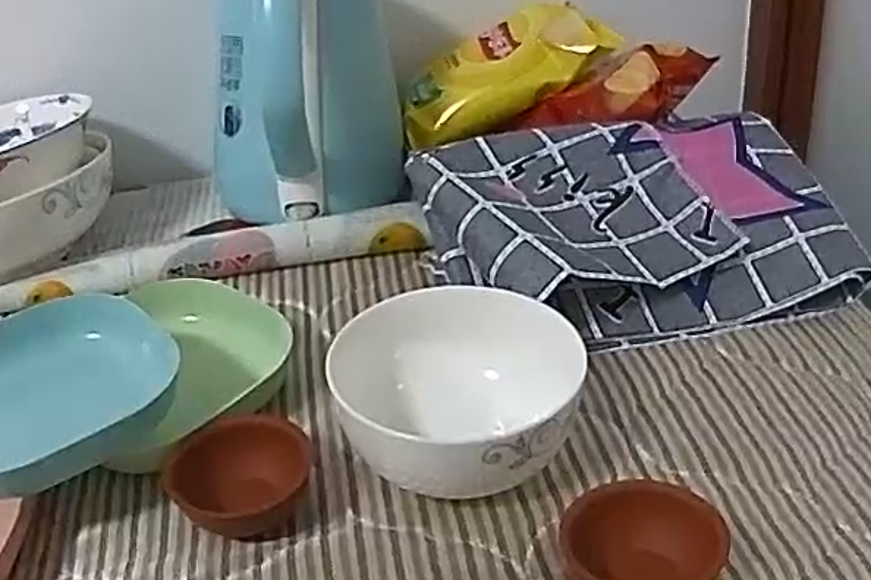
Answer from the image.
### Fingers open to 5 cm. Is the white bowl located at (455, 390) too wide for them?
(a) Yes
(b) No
a

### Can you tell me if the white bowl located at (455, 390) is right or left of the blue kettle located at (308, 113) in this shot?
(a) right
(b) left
a

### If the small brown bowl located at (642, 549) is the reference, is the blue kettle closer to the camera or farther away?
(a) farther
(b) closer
a

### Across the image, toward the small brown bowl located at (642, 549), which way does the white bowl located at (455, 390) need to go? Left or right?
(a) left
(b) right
b

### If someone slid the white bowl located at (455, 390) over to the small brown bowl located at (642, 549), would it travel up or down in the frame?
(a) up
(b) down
b

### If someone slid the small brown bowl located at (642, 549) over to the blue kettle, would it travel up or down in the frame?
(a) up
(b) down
a

